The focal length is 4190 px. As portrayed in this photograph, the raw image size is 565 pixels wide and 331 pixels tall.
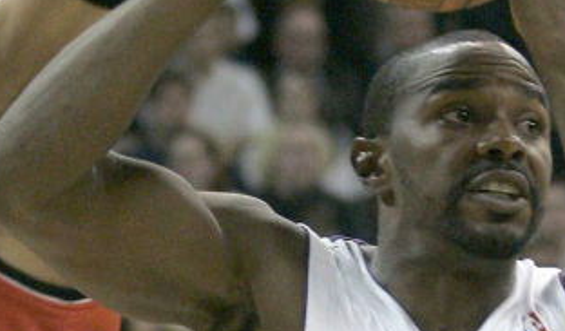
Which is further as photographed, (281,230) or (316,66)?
(316,66)

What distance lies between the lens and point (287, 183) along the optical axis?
1904 centimetres

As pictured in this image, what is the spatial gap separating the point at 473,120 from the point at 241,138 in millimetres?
12544

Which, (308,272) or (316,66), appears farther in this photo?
(316,66)

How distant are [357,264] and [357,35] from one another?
1469 cm

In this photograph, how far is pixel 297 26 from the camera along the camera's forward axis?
21.0 meters

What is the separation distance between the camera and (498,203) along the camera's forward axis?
7.47m

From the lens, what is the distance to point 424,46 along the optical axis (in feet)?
26.9

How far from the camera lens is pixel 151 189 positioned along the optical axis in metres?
7.34

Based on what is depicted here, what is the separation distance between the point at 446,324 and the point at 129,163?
69 cm

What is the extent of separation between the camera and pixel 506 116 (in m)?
7.61

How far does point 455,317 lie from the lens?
772 centimetres

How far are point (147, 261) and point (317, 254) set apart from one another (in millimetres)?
602

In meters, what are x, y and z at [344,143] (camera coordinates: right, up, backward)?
(0.31, 0.11, -20.76)

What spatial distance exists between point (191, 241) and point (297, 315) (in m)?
0.29

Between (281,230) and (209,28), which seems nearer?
(281,230)

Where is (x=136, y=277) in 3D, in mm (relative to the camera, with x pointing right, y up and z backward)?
(-252, -194, -7241)

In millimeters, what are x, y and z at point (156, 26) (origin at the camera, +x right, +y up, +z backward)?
(-205, 227, -6826)

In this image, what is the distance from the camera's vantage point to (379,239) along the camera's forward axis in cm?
810

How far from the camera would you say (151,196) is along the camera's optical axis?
24.0 feet

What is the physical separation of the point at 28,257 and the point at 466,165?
890mm
